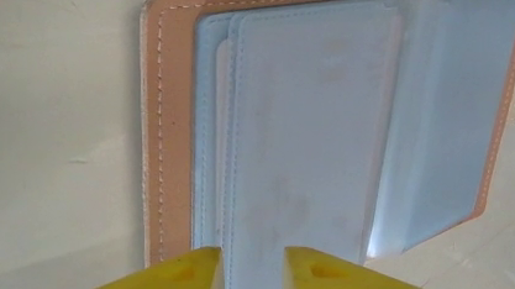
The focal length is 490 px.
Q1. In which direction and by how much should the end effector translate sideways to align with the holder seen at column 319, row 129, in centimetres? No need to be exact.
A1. Right 2 centimetres.

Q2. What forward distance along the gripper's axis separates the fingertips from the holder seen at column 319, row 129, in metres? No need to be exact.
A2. 0.05 metres.

